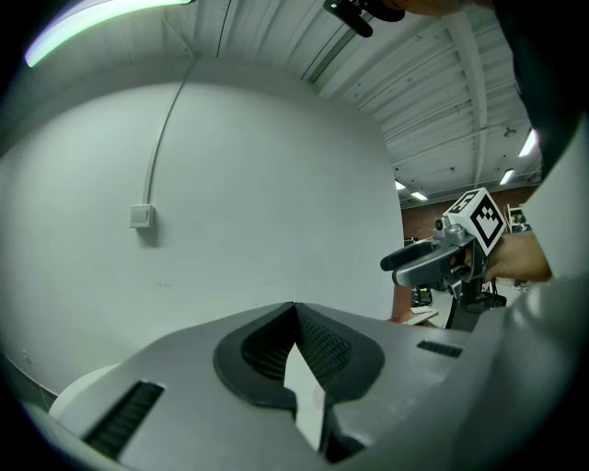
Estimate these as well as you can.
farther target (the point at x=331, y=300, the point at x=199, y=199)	point at x=331, y=300
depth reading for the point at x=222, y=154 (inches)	21.9
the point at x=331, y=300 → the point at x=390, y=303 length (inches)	32.9
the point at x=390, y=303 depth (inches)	44.1
